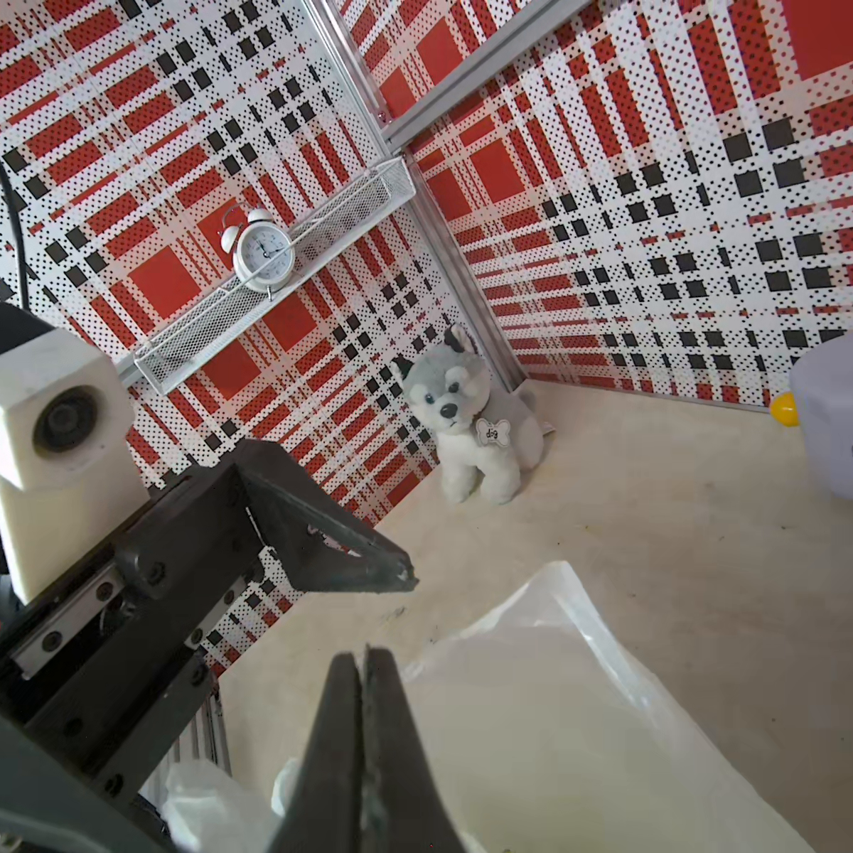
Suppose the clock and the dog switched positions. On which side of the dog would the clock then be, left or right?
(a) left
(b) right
b
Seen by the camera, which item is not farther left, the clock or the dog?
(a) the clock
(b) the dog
b
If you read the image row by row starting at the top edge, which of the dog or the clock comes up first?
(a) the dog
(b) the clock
b
